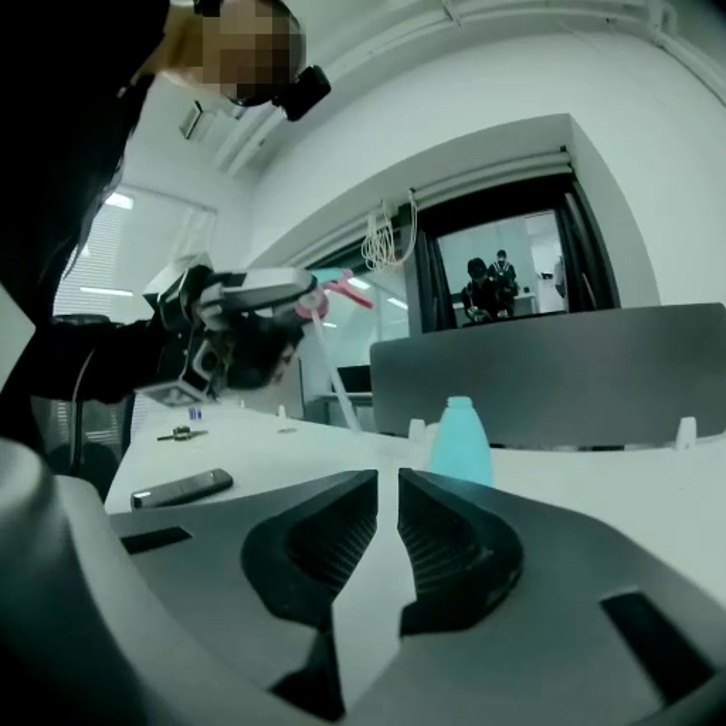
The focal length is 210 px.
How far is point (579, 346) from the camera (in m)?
0.288
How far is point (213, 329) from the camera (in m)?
0.166
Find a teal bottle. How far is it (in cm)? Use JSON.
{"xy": [460, 454], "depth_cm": 20.5}
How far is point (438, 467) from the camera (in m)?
0.216
